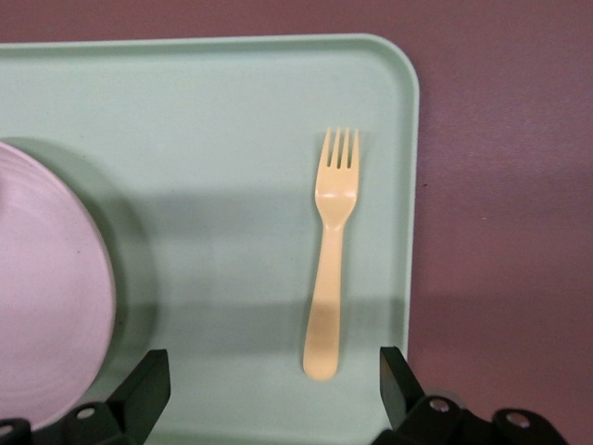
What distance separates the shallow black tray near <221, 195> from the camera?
I don't see the shallow black tray anywhere in the frame.
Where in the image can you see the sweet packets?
I can't find the sweet packets in this picture.
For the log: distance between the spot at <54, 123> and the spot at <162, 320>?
147 mm.
